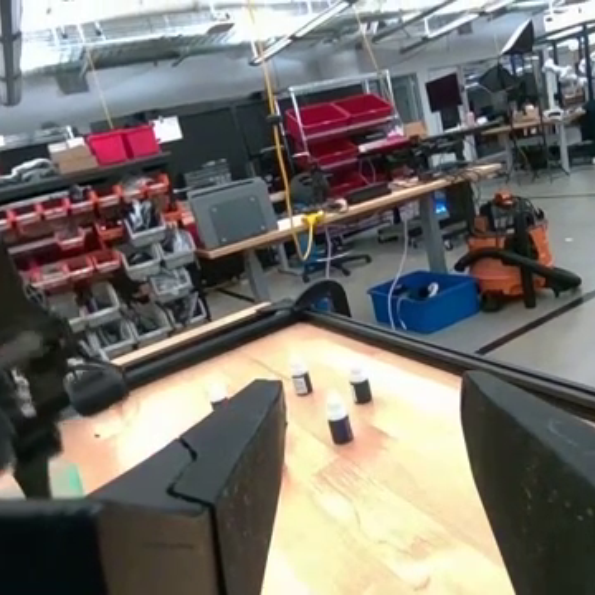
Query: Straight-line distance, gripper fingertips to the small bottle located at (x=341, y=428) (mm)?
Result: 372
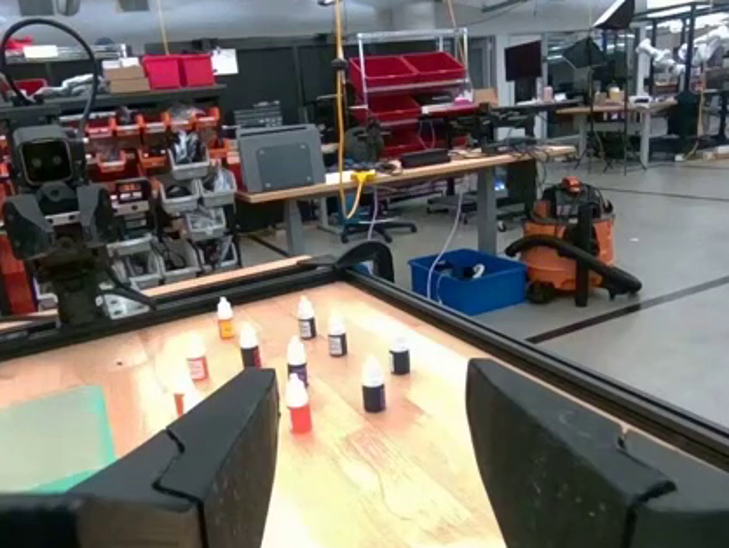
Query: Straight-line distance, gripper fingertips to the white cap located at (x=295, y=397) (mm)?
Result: 350
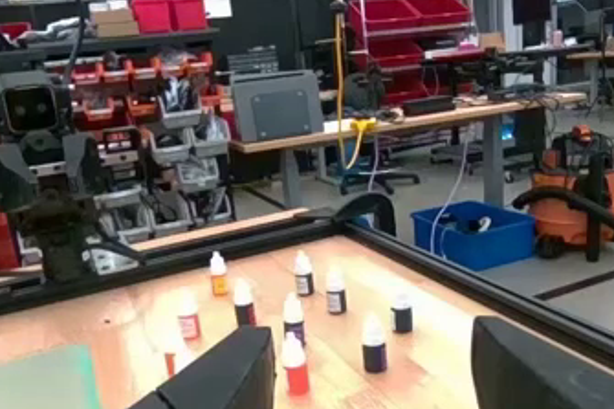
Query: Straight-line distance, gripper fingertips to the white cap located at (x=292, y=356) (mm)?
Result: 349
